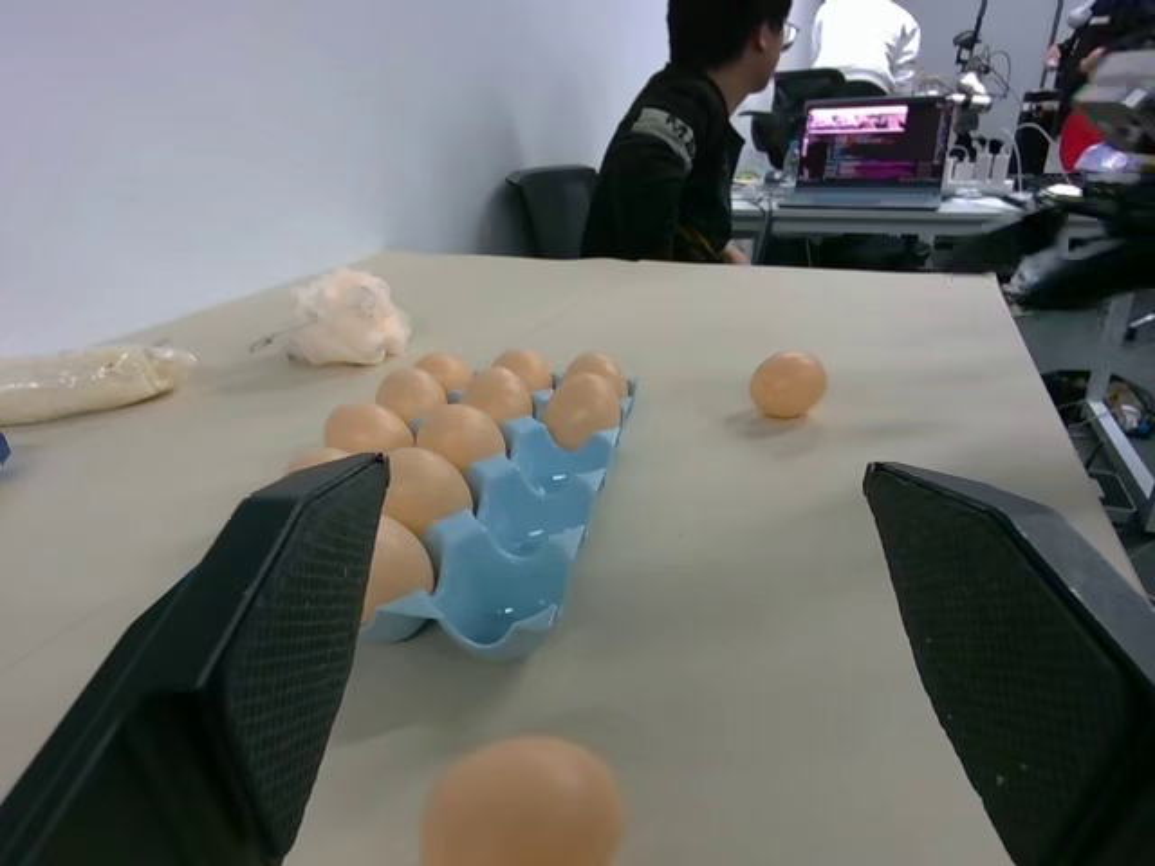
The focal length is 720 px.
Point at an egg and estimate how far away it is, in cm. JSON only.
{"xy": [531, 801], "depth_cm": 15.6}
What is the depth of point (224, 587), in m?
0.07
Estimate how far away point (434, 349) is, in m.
0.60
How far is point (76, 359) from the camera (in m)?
0.51
